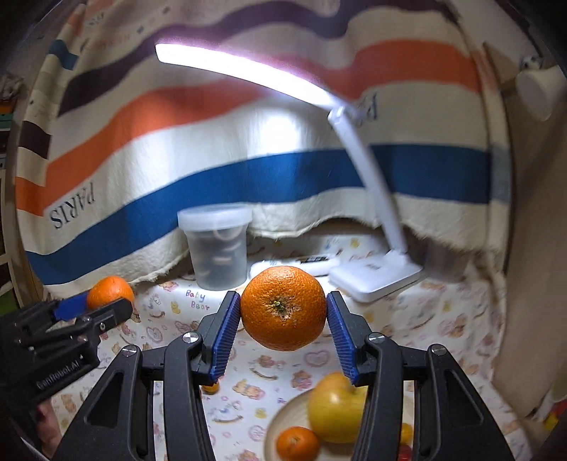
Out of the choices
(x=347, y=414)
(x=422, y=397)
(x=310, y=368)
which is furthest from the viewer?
(x=310, y=368)

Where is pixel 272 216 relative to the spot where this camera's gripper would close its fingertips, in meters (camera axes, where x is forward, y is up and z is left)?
(0.157, 0.066, 0.016)

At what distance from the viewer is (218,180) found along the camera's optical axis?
320 millimetres

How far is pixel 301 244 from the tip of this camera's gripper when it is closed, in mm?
240

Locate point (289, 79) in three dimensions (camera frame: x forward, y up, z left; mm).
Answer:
(163, 149, -5)

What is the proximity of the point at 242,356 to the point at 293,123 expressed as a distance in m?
0.324

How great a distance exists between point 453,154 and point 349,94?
6.62 inches

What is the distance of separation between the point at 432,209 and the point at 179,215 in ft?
1.018

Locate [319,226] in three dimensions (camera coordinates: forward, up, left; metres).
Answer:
(0.365, 0.021, -0.061)

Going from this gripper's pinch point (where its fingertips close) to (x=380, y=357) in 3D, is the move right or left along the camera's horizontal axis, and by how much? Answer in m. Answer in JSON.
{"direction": "right", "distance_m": 0.031}

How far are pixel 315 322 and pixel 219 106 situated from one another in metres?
0.310

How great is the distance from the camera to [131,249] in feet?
0.796

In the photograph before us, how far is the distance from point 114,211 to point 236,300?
25.4 cm

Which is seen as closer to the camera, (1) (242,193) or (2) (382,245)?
(1) (242,193)

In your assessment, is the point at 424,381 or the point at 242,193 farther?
the point at 242,193

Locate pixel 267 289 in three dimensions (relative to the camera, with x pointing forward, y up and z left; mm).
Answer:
(106, -25, 8)

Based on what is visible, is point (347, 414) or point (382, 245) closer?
point (347, 414)

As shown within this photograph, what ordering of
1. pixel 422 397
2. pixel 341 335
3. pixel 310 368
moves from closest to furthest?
1. pixel 422 397
2. pixel 341 335
3. pixel 310 368

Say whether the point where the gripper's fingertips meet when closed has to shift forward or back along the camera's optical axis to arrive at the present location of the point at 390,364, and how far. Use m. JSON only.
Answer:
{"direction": "back", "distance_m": 0.074}

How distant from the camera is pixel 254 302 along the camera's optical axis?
0.104 metres

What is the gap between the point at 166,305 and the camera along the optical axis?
27.5cm

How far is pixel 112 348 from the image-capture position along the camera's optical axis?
11.33 inches

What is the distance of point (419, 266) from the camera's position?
30.0 cm

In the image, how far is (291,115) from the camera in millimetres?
243

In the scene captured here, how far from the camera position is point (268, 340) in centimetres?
10.0

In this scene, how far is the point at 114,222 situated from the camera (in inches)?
9.23

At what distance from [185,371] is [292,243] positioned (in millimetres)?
320
